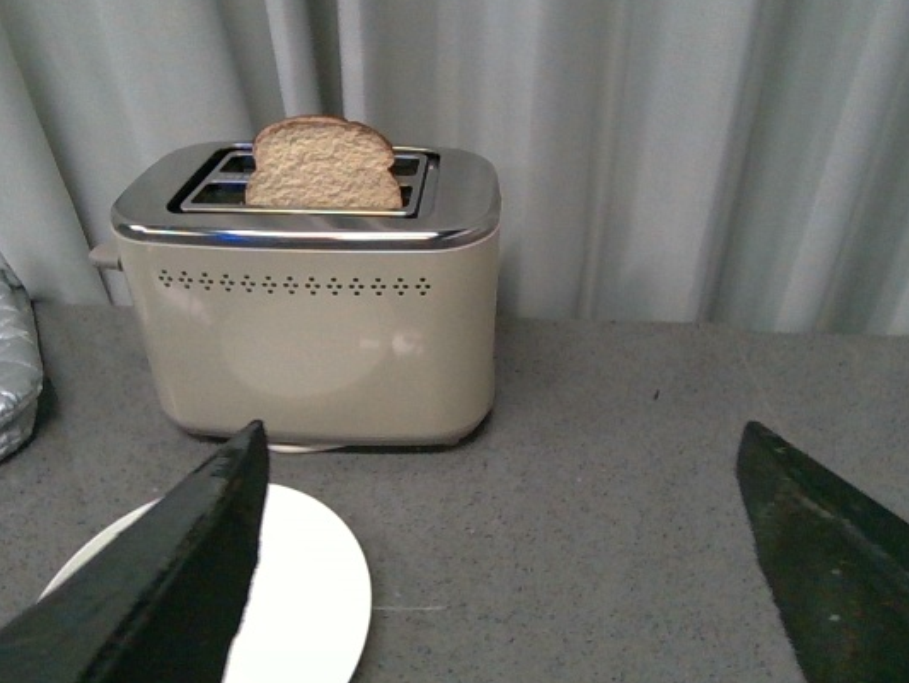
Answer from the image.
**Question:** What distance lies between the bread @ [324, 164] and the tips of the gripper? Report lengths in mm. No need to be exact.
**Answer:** 360 mm

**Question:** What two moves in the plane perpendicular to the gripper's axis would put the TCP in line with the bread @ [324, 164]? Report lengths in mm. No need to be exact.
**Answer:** left 79 mm, then down 81 mm

